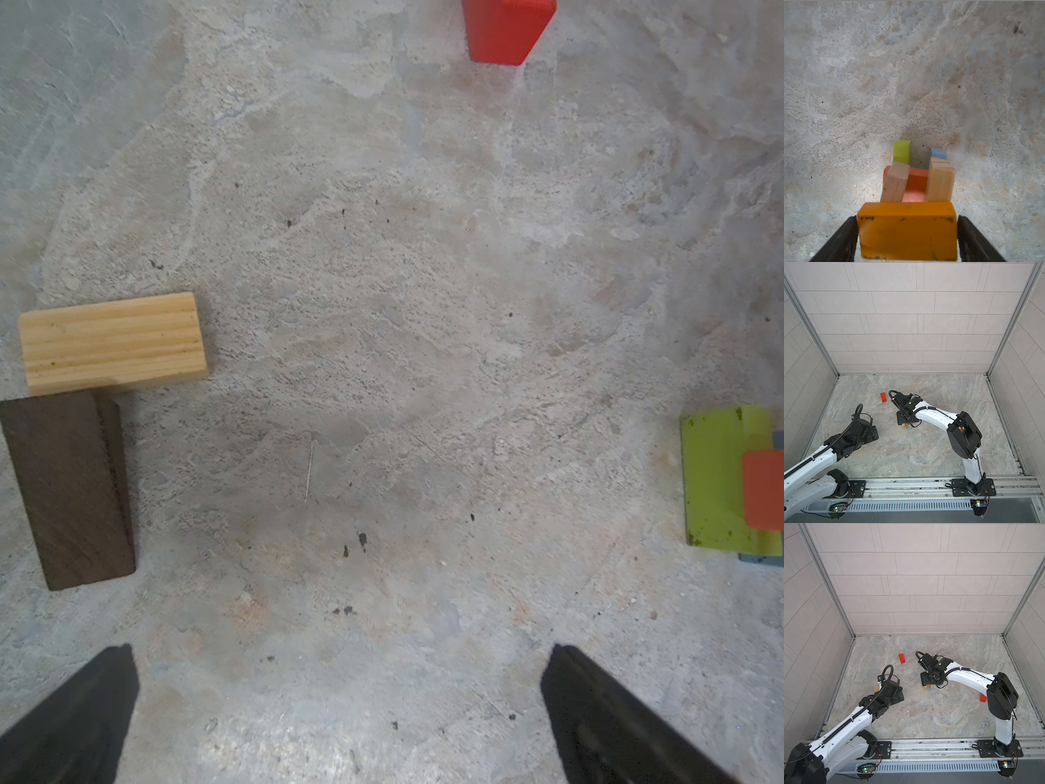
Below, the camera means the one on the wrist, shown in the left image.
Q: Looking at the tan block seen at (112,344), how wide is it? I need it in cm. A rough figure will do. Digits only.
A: 3
